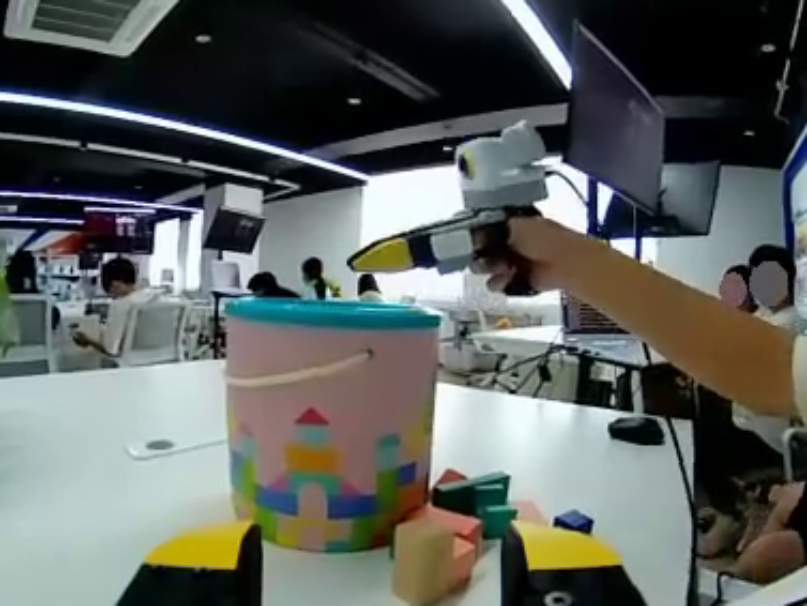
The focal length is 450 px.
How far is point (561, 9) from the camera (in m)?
2.210
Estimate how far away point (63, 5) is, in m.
1.514
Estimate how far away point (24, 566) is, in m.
0.239
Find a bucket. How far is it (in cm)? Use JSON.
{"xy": [328, 377], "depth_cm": 32.9}
